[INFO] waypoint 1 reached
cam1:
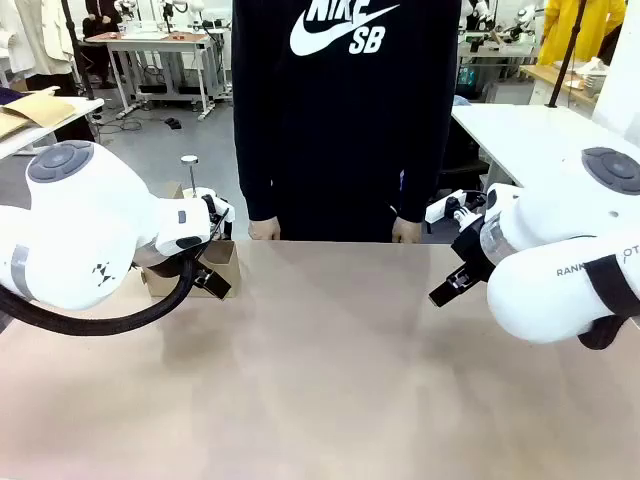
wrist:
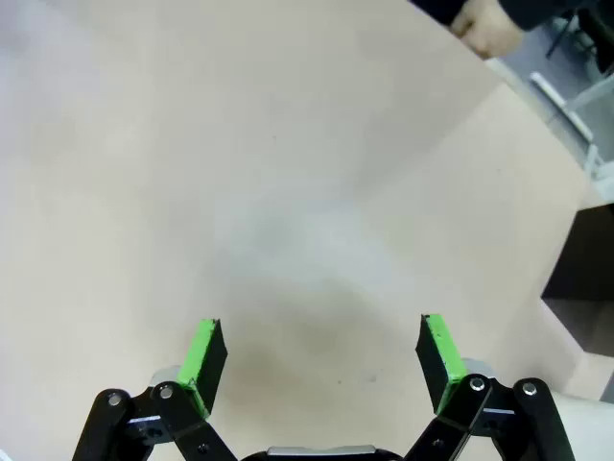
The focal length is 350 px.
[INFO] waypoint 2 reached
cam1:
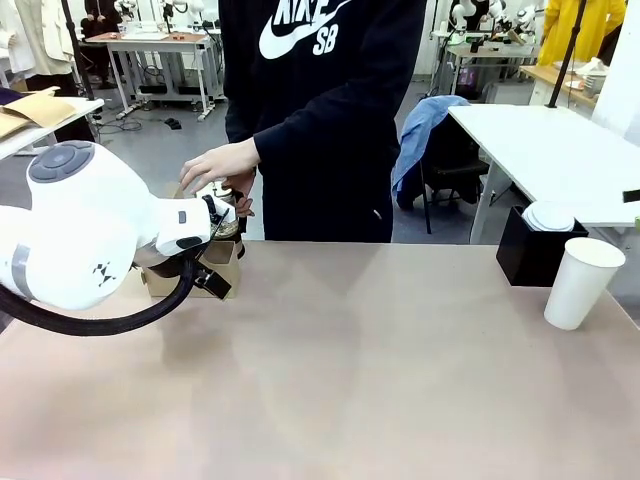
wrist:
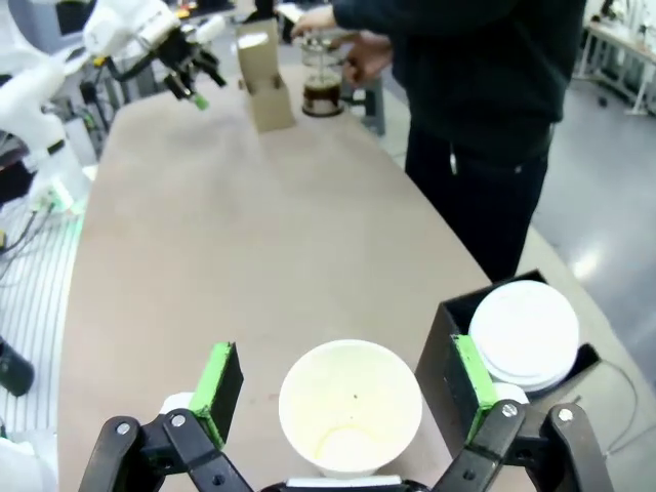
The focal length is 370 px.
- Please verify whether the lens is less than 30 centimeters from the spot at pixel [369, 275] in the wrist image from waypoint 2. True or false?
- False
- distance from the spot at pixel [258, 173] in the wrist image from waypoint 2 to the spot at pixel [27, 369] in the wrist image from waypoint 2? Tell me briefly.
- Roughly 59 centimeters in a straight line.
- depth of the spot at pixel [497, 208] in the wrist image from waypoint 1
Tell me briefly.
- Close to 28 centimeters.
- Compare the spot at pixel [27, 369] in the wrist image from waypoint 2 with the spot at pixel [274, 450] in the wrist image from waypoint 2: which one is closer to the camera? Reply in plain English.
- The spot at pixel [274, 450] in the wrist image from waypoint 2, by the look of it.
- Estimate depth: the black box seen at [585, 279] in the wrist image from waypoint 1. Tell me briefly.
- Approximately 24 centimeters.
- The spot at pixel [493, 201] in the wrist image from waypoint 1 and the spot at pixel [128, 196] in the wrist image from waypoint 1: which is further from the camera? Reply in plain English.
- the spot at pixel [493, 201] in the wrist image from waypoint 1
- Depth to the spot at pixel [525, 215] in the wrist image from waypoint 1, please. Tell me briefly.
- 28 centimeters from the camera.
